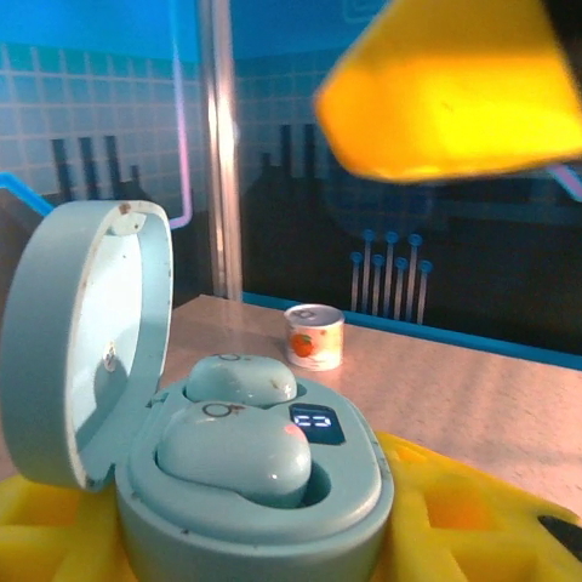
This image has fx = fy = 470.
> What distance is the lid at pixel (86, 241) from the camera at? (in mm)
~58 millimeters.
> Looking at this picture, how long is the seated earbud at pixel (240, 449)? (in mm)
~20 millimeters.
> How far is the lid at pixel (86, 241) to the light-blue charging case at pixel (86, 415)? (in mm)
~30 millimeters.
